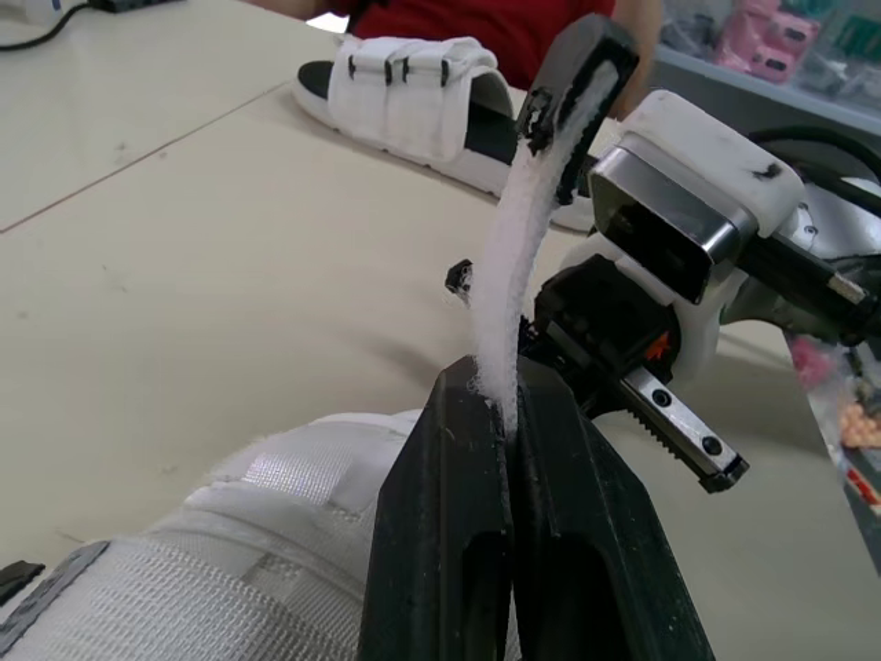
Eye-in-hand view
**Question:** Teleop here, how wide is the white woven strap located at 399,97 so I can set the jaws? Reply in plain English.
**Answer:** 3.1 inches or so.

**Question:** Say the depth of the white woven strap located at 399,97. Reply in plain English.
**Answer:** About 14.1 inches from the camera.

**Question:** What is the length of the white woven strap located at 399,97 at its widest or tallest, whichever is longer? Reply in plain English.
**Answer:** I make the white woven strap located at 399,97 about 5.2 inches.

